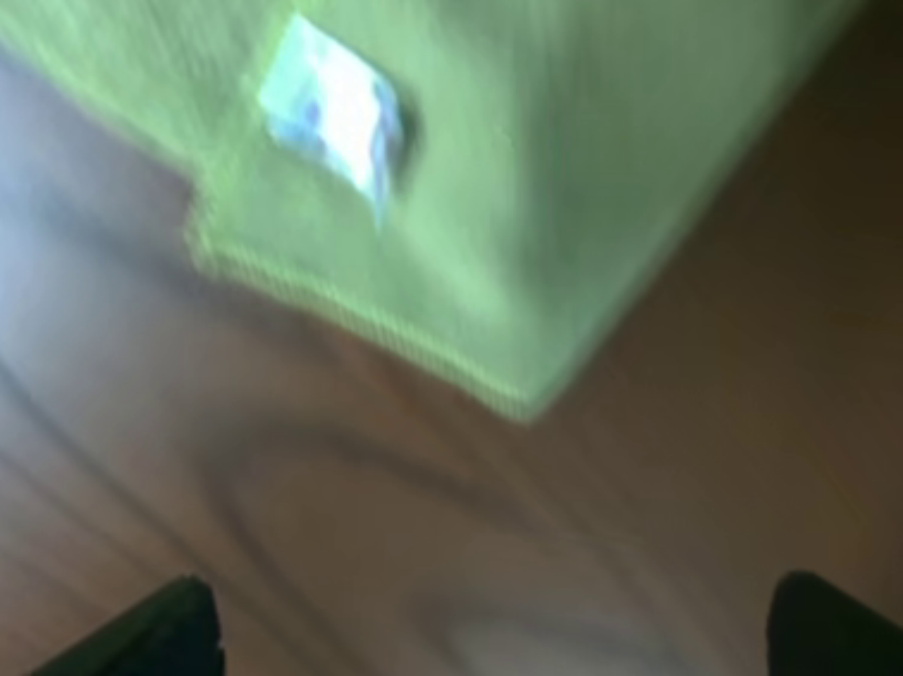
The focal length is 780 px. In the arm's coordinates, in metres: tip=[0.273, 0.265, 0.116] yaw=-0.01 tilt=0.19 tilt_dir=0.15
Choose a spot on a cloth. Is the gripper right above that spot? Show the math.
Cloth: at (593, 48)
Going straight down, the gripper lands at: (396, 295)
Gap right in the picture ≈ 0.050 m
Gap up in the picture ≈ 0.063 m
Picture right, in the arm's axes = (cos(yaw), sin(yaw)) = (cos(-0.01), sin(-0.01)) = (1.000, -0.010)
Picture up, in the arm's axes = (-sin(yaw), cos(yaw)) = (0.010, 1.000)
Move = gap right * picture right + gap up * picture up = 0.050 * (1.000, -0.010) + 0.063 * (0.010, 1.000) = (0.051, 0.062) m
Goal = tip + move = (0.273, 0.265) + (0.051, 0.062) = (0.324, 0.327) m
Length of the move = sqrt(0.051^2 + 0.062^2) = 0.080 m
Lined up (within 0.02 m)? 0.080 >= 0.02, so no
